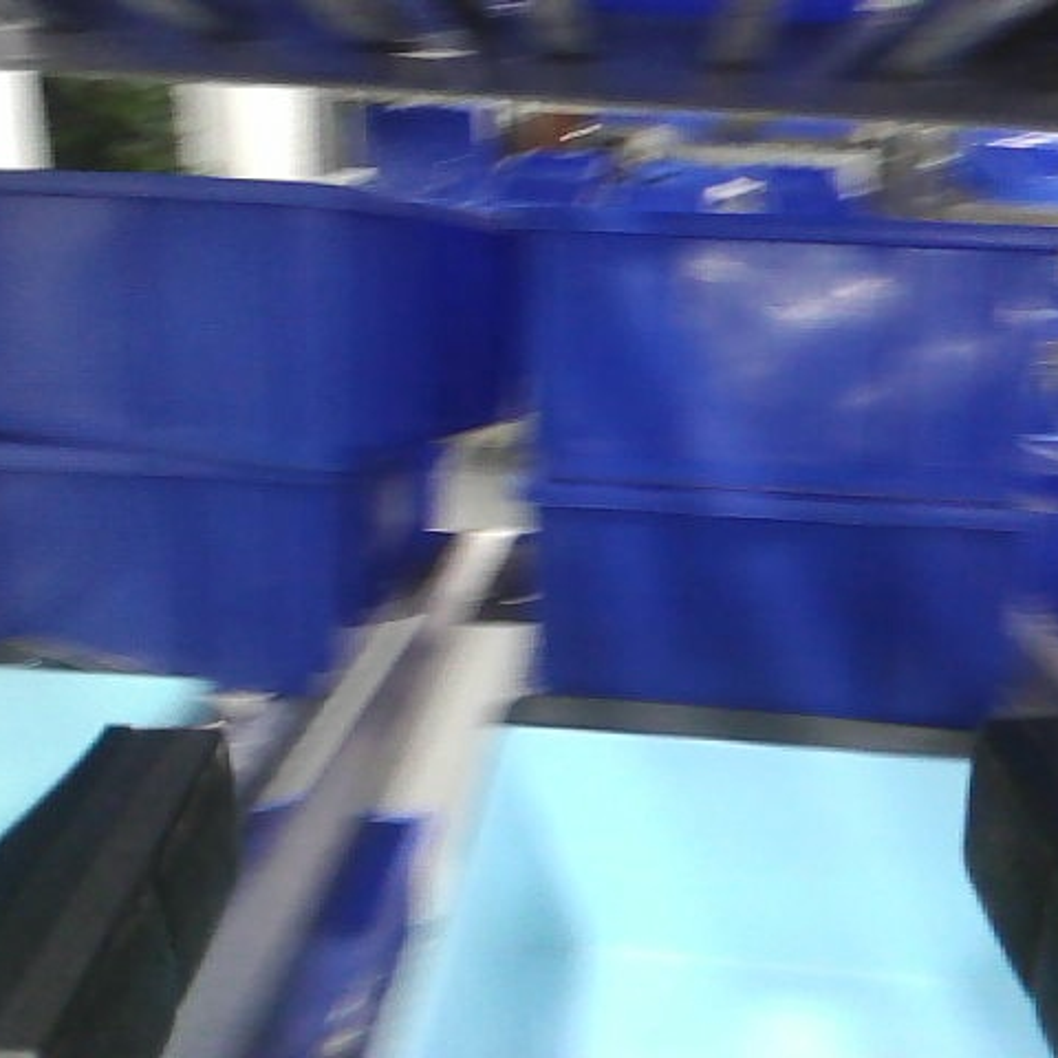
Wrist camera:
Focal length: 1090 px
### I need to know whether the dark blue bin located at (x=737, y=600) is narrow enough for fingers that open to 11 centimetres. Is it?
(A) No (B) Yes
(A) No

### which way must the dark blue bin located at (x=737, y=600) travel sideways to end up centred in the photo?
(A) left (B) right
(A) left

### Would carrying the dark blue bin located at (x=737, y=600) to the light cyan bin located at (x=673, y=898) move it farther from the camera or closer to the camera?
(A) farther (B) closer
(B) closer

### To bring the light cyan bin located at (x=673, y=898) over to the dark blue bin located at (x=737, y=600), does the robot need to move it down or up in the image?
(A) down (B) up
(B) up

